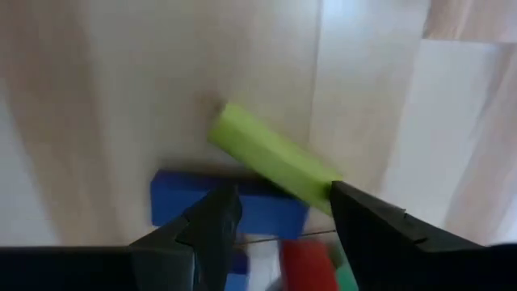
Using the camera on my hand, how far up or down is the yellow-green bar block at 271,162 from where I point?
Up: 1.3 cm
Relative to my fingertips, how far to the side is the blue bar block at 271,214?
Left: 0.7 cm
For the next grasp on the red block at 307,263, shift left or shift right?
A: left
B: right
B
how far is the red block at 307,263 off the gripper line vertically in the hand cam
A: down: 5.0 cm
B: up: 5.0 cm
A
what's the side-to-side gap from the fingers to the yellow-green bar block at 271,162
Left: 0.8 cm
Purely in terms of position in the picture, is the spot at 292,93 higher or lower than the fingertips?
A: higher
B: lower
A
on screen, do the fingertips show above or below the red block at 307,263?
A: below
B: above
B
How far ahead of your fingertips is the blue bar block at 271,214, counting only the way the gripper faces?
1.2 cm
